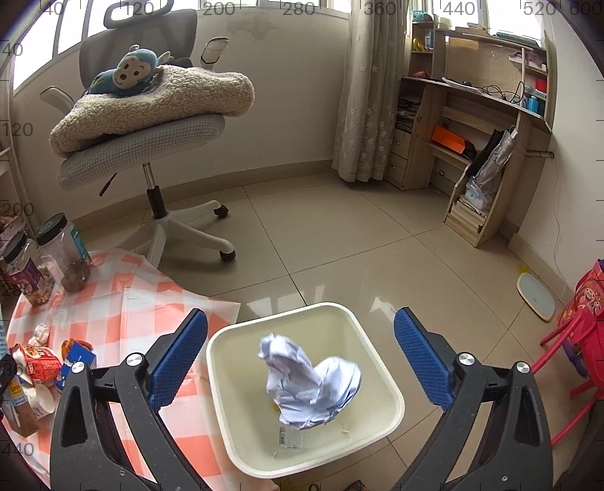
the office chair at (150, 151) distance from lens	402 millimeters
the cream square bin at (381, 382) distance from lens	266 millimeters
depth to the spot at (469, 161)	986 millimeters
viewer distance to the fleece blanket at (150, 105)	355 millimeters
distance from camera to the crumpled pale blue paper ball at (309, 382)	157 millimeters
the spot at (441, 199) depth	1315 millimeters
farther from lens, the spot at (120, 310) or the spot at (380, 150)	the spot at (380, 150)
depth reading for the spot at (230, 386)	310 millimeters
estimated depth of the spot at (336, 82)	1132 millimeters
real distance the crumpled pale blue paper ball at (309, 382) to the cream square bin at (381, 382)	170 millimeters
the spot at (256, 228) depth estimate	978 millimeters
